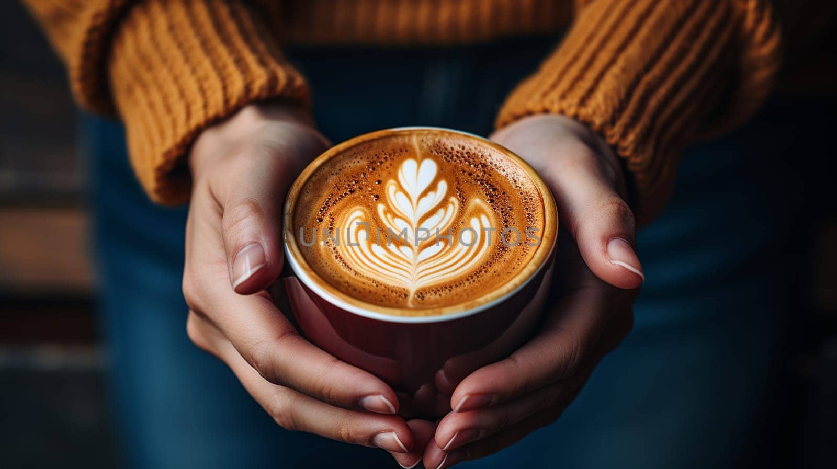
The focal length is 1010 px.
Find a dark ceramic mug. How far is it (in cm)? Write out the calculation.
Position in the image: (408, 333)
Endpoints: (291, 305), (544, 300)
Size in pixels = √((544 − 291)² + (305 − 300)²) = 253 px
Physical size ≈ 8.7 cm
Distance from the camera = focal length × physical size / size in pixels = 1010 × 8.7 / 253 = 34.7 cm
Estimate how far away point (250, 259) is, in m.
0.346
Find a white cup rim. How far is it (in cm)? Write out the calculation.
Position in the image: (398, 317)
Endpoints: (283, 244), (556, 234)
Size in pixels = √((556 − 283)² + (244 − 234)²) = 273 px
Physical size ≈ 9.4 cm
Distance from the camera = focal length × physical size / size in pixels = 1010 × 9.4 / 273 = 34.8 cm
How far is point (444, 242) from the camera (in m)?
0.375
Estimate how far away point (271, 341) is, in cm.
36.0
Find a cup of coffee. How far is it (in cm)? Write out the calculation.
Position in the image: (418, 252)
Endpoints: (285, 262), (554, 240)
Size in pixels = √((554 − 285)² + (262 − 240)²) = 270 px
Physical size ≈ 9.7 cm
Distance from the camera = focal length × physical size / size in pixels = 1010 × 9.7 / 270 = 36.3 cm
